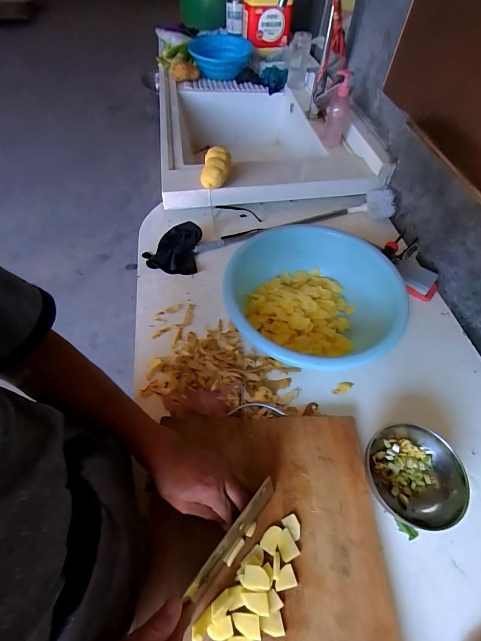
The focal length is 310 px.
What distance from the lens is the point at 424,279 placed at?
0.695 metres

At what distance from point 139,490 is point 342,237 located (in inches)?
23.59

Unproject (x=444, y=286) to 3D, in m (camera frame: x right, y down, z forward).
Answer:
(0.466, -0.078, 0.713)

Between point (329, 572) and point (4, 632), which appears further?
point (329, 572)

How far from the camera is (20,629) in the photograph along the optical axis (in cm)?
21.2

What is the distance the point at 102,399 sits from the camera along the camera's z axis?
16.98 inches

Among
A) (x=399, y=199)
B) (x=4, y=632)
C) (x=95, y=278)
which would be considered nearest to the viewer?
(x=4, y=632)

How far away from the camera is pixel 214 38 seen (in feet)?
4.444

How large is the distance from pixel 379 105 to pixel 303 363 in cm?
82.5

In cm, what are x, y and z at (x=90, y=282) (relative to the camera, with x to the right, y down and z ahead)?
(-89.2, -22.5, 186.5)

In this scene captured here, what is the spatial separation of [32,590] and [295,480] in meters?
0.352

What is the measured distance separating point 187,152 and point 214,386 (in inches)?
44.66

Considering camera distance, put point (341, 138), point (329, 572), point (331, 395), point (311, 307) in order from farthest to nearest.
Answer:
point (341, 138), point (311, 307), point (331, 395), point (329, 572)

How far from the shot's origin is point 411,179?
2.537 ft

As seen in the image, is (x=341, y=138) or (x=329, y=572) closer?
(x=329, y=572)

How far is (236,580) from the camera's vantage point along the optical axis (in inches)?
16.45

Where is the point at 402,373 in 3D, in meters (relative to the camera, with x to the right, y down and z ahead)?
(0.316, 0.103, 0.611)

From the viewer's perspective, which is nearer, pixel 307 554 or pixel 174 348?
pixel 307 554

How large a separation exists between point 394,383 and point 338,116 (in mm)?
811

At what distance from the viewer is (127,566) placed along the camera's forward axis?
13.85 inches

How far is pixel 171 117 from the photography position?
1122mm

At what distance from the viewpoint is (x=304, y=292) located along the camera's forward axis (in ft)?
2.177

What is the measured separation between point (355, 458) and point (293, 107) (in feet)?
4.075
